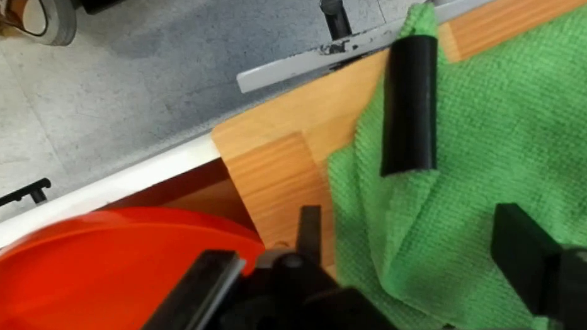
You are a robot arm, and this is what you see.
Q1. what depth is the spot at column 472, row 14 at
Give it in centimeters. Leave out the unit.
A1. 18.3

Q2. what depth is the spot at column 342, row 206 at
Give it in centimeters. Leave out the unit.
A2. 19.1

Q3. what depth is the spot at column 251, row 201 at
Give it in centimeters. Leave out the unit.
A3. 21.2

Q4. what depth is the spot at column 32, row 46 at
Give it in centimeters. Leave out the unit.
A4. 85.3

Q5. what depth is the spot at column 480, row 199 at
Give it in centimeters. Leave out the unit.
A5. 17.2

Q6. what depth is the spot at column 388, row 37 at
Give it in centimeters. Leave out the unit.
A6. 20.3

